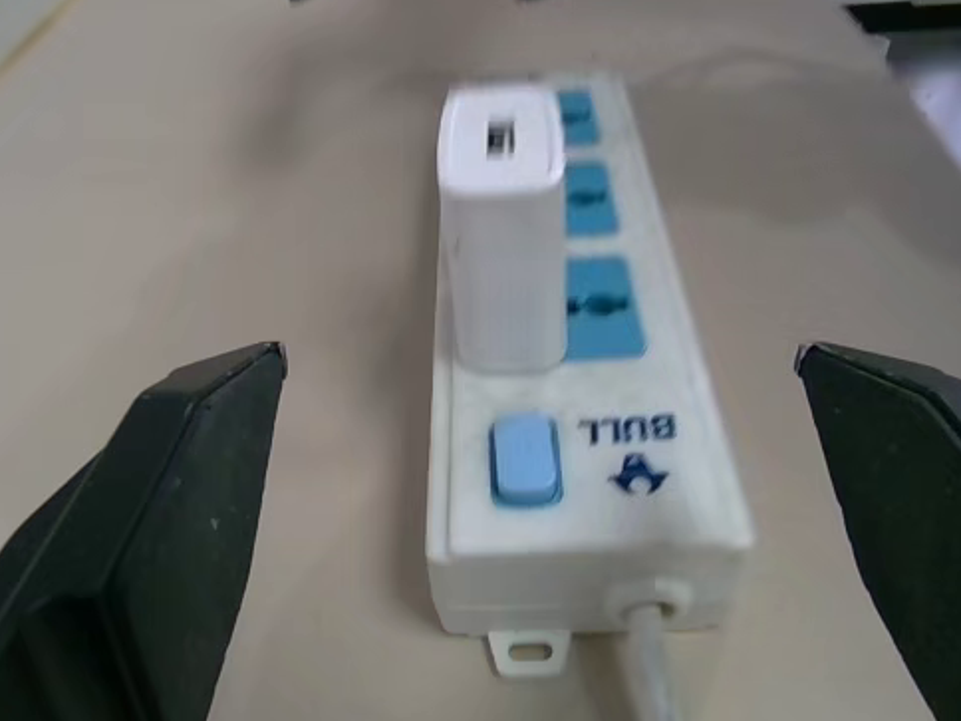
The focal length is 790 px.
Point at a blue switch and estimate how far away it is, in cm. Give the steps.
Location: (525, 455)
Edge pixels: (491, 460), (558, 460)
Apparent size = 558 - 491 = 67 px
Real size ≈ 1.2 cm
Depth = focal length · real size / apparent size = 790 · 1.2 / 67 = 14.1 cm
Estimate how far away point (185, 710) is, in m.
0.068
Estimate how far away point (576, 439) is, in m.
0.148
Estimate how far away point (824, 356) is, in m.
0.093
